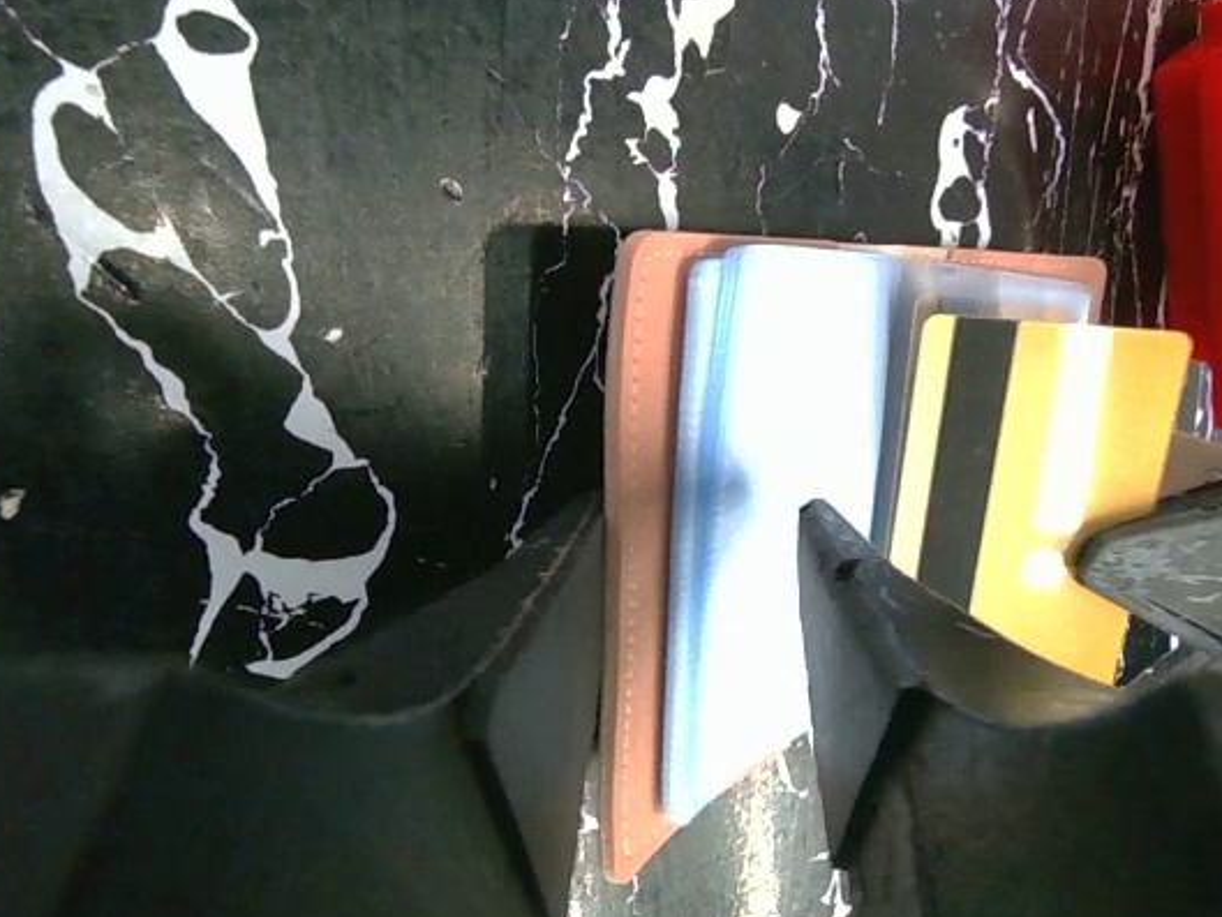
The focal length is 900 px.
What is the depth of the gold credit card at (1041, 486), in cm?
19.1
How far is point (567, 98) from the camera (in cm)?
13.5
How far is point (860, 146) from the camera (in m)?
0.183
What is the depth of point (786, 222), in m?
0.172
